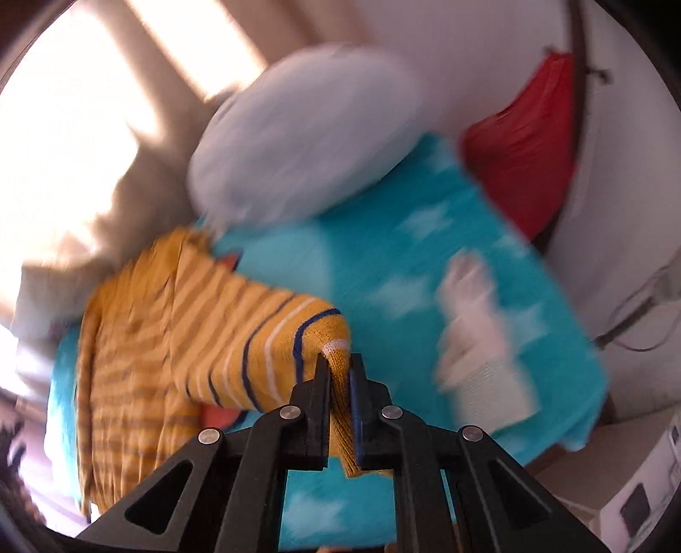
Can you estimate how far the spot at pixel (188, 211) is from the spot at pixel (412, 304) (m)? Number only. 0.527
Let me know the depth of the spot at pixel (187, 225). Use m. Number only. 0.539
How far is the spot at pixel (132, 255) from where the picture was taken (m)? Number only. 0.499
How far from the camera would you say the spot at pixel (137, 137) is (m)? Number only. 0.300
Estimate the camera's range to the spot at pixel (188, 211). Use m. Number only. 0.508
What's the depth of the spot at pixel (450, 447) in this frame (m)? Number only. 0.062
